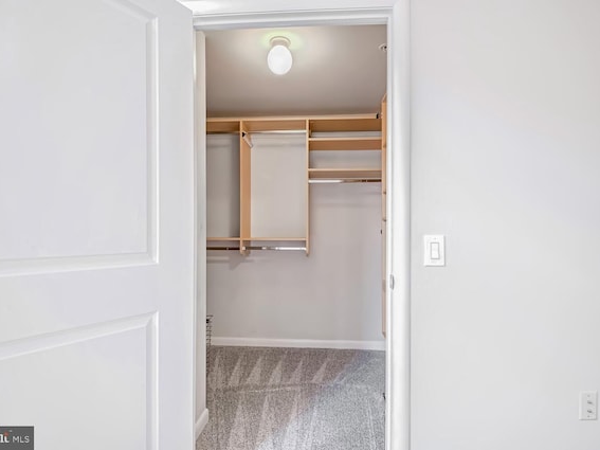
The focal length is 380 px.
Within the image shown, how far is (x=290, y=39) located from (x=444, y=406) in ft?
7.81

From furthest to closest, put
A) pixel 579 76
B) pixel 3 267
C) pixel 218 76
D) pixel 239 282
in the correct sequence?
1. pixel 239 282
2. pixel 218 76
3. pixel 579 76
4. pixel 3 267

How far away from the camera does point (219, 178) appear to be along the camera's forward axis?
3.61 m

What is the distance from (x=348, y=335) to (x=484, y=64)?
2671 millimetres

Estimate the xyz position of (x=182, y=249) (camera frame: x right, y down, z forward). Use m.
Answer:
(-0.45, 0.09, 1.44)

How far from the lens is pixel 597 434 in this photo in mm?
1403

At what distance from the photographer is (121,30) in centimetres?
122

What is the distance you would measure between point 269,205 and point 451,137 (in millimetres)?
2296

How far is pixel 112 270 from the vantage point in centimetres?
120

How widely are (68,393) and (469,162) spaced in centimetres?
155

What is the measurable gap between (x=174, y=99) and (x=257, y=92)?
189 cm

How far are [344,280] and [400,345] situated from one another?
209 centimetres

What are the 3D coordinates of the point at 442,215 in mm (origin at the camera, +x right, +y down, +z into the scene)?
(548, -36, 1439)

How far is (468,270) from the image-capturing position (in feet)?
4.71

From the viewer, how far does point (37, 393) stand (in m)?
1.04

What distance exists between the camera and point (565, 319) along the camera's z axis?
142 centimetres

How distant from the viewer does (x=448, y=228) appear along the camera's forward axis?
1440mm

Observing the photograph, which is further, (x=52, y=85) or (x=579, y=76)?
(x=579, y=76)

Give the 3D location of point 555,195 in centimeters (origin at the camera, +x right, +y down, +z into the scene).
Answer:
(96, -11, 142)

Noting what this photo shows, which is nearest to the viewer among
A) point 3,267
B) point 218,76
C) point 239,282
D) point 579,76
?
point 3,267

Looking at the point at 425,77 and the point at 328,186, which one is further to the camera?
the point at 328,186

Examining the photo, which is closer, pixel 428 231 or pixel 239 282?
pixel 428 231

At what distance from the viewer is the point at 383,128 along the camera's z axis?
252cm
